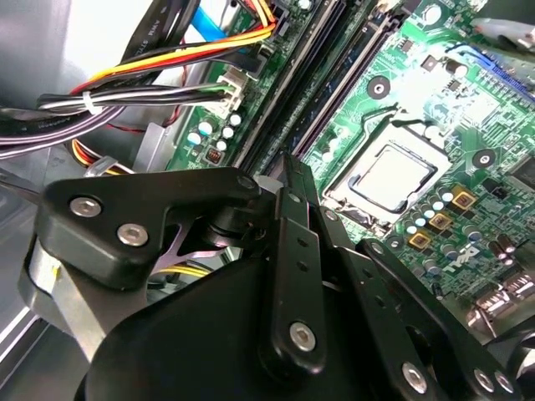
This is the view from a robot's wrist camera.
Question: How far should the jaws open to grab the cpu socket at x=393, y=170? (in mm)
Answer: 65 mm

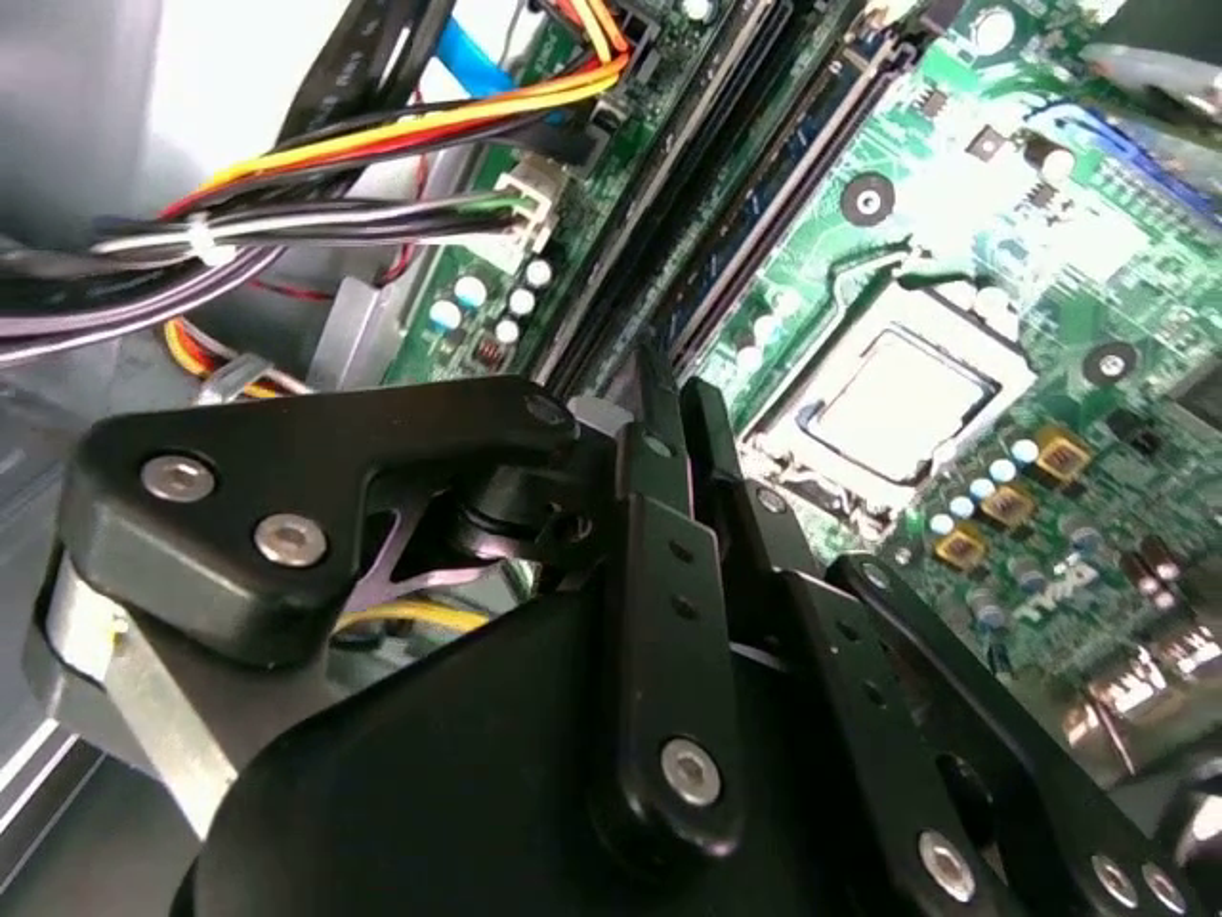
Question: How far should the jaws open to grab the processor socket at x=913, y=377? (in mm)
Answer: 56 mm

